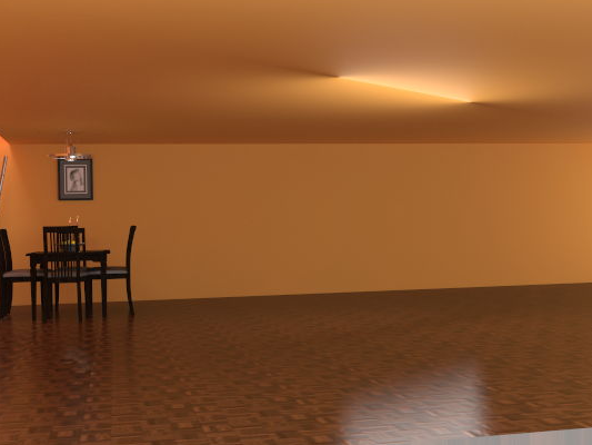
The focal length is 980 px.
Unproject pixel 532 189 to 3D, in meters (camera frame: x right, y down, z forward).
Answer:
(2.88, -0.40, 11.80)

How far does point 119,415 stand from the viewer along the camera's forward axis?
3905 millimetres

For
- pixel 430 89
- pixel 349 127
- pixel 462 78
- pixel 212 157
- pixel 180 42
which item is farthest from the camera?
pixel 212 157

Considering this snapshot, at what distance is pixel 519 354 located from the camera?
5.33 metres

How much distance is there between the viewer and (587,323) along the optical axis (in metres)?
6.92

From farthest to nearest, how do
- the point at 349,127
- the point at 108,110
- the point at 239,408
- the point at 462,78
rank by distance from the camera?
the point at 349,127
the point at 108,110
the point at 462,78
the point at 239,408

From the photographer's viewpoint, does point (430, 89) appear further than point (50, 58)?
Yes

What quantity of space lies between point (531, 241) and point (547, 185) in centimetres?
72

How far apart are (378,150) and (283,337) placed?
5.23 meters

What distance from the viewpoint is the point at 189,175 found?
11066mm

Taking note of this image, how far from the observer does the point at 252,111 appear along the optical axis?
8.27 meters

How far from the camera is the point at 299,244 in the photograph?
11278mm

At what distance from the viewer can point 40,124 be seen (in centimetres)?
891

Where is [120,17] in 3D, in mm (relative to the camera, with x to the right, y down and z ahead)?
(-813, -954, 4643)

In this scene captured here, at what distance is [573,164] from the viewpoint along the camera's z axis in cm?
1190

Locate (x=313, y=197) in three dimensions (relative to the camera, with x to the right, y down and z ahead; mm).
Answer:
(208, -287, 11314)

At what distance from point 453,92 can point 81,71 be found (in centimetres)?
275

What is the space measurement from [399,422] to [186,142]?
304 inches

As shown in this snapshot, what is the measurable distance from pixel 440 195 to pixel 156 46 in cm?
673

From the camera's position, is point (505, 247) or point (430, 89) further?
point (505, 247)

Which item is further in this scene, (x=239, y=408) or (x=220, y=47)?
(x=220, y=47)

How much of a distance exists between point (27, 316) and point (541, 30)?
19.1 ft

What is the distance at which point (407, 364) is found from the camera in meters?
5.08
